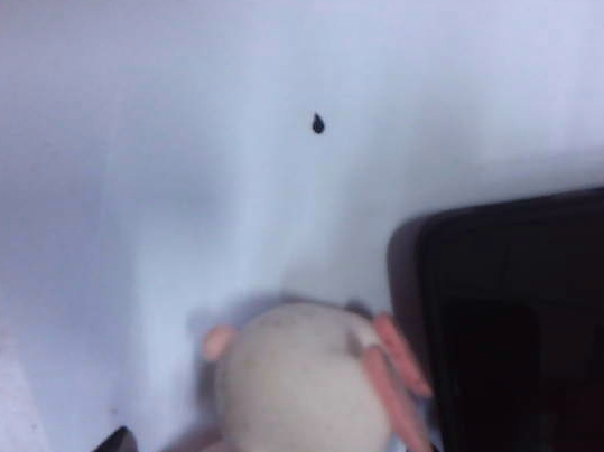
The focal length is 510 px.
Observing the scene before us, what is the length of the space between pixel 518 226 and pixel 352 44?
0.150 ft

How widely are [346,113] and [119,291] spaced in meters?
0.061

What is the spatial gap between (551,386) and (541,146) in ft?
0.148

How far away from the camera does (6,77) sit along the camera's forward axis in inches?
4.23

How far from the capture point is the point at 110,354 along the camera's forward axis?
11.4cm

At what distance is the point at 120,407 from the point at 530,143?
0.338 feet

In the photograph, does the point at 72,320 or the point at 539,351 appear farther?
the point at 72,320

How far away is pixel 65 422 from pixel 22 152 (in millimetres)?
61

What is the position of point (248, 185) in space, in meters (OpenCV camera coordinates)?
(-0.011, -0.008, 0.104)

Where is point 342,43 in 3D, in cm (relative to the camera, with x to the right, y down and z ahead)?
(0.8, -3.5, 9.7)

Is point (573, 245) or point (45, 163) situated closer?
point (573, 245)

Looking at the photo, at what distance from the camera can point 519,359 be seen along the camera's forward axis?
94mm

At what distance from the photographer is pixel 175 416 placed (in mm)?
115

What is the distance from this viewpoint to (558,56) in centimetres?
9.2

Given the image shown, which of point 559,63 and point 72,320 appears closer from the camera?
point 559,63

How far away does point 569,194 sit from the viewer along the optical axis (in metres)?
0.094

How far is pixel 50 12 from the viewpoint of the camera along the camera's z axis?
0.104m

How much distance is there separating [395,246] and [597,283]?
3.7 centimetres

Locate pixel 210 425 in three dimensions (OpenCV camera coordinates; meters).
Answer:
(-0.020, 0.044, 0.114)

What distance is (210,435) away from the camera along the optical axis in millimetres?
114

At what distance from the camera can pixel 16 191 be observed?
111 millimetres
